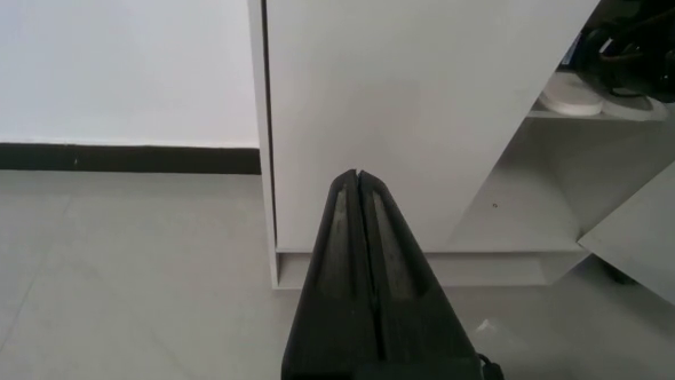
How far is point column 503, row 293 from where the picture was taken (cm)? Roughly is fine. 64cm
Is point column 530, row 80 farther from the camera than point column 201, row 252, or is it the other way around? point column 201, row 252
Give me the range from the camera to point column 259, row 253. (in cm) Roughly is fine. 62cm
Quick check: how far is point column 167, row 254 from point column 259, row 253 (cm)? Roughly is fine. 15cm
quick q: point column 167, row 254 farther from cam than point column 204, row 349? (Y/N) Y
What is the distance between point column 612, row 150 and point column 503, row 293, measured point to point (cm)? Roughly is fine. 28cm
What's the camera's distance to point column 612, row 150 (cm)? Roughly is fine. 51cm
